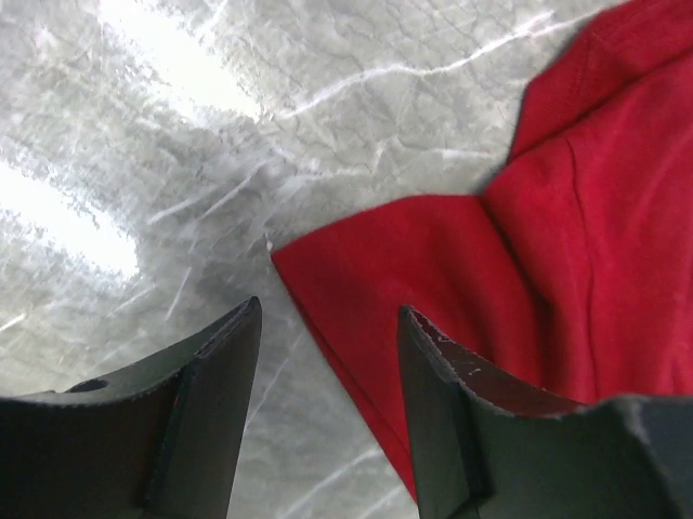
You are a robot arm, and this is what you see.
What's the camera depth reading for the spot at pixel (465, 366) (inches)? 3.6 inches
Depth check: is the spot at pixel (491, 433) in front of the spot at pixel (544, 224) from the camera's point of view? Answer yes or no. yes
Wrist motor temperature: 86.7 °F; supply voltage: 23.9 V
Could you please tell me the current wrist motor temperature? The wrist motor temperature is 86.7 °F.
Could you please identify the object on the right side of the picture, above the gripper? It is a piece of red fabric, possibly a garment.
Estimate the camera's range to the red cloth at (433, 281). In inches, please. 6.5 inches
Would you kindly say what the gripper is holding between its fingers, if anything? The gripper doesn't appear to be holding anything, though its fingers are close to the fabric.
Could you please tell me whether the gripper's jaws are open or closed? Open.
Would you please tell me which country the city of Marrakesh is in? Marrakesh is in Morocco.
